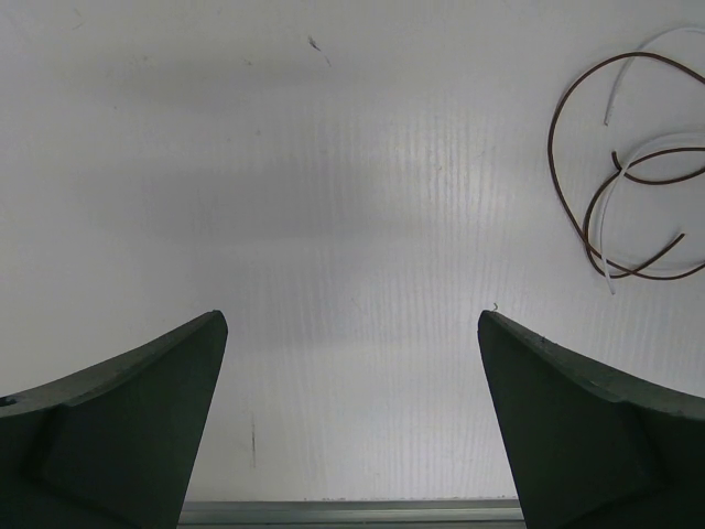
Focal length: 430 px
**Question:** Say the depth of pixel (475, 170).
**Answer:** 0.226 metres

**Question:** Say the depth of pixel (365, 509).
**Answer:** 0.282 metres

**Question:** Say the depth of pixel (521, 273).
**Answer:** 0.241 metres

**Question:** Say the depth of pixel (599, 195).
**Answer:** 0.230 metres

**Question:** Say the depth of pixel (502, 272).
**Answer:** 0.240 metres

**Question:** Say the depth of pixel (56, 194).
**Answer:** 0.227 metres

